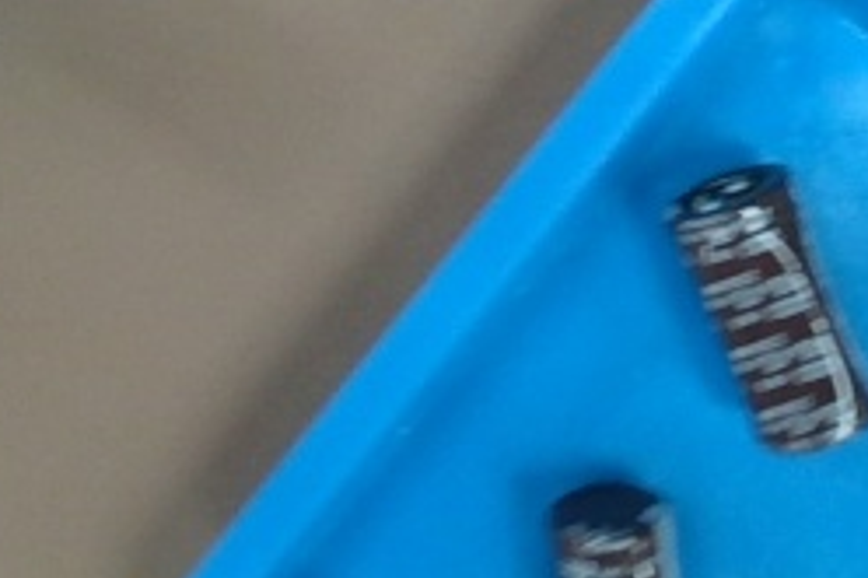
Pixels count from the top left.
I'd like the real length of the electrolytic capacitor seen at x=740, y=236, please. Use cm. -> About 6.5 cm
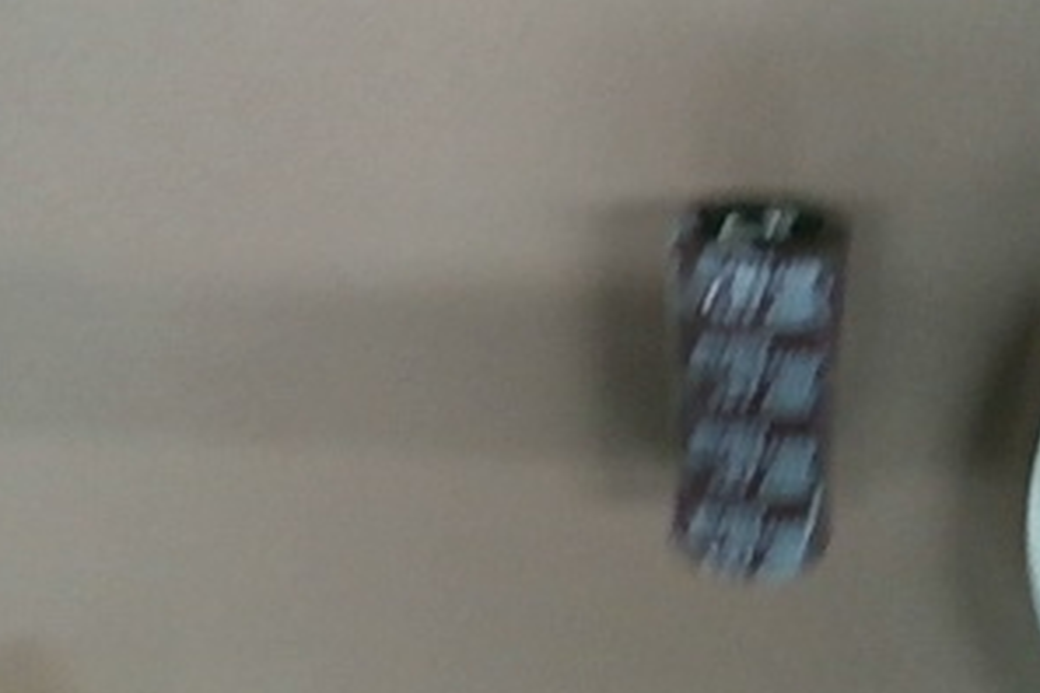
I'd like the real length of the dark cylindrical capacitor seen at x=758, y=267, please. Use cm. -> About 6.6 cm
